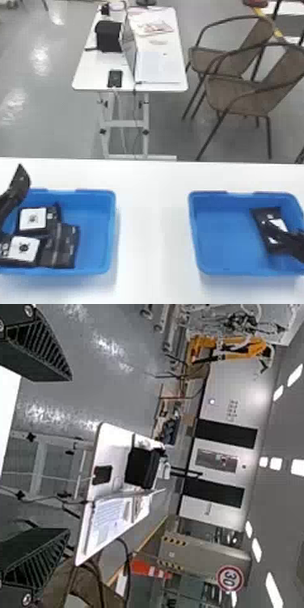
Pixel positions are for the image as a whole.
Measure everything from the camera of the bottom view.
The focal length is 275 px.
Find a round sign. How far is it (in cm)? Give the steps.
Pixel: (229, 579)
Edge pixels: (217, 578), (243, 578)
Size in the image = 243 - 217 = 26 px
Actual size ≈ 44.2 cm
Depth = focal length · actual size / size in the image = 275 · 44.2 / 26 = 467.5 cm
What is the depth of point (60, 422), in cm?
199.0
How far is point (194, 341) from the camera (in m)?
6.072
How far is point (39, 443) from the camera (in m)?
1.242
